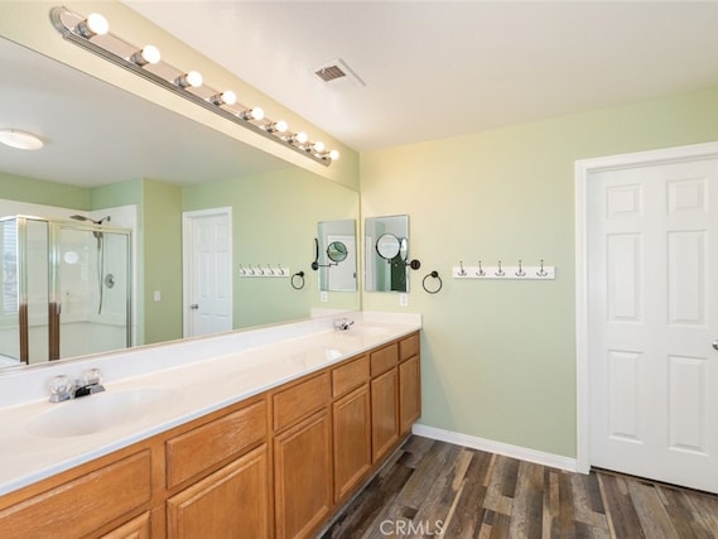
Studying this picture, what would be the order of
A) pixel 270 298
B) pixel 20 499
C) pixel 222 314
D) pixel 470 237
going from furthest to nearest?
1. pixel 470 237
2. pixel 270 298
3. pixel 222 314
4. pixel 20 499

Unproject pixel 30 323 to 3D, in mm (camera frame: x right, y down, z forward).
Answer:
(-1144, 189, 1186)

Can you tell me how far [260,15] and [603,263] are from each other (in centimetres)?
245

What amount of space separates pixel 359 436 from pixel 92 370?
4.50ft

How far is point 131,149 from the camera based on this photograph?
1501mm

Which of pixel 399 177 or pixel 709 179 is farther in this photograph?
pixel 399 177

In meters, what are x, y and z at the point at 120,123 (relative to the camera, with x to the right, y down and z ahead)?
(-0.98, -0.60, 1.41)

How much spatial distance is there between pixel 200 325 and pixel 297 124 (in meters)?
1.42

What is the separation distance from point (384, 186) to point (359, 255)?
24.6 inches

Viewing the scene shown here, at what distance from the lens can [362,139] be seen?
2.79 metres

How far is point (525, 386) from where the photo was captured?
255 centimetres

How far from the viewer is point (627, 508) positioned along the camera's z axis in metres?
2.06

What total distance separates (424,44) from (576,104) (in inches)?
48.3

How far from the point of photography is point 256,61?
67.6 inches

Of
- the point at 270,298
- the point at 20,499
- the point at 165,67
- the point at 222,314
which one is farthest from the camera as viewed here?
the point at 270,298

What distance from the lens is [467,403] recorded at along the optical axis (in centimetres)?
273

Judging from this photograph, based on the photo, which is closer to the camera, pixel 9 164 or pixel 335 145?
pixel 9 164

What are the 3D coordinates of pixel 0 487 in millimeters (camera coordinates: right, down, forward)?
(-736, 448, 695)

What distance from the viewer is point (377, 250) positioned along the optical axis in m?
3.04

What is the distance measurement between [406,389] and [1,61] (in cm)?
263

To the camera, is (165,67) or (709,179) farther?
(709,179)

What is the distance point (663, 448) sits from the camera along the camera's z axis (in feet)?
7.53

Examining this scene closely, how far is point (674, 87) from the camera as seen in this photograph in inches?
82.9
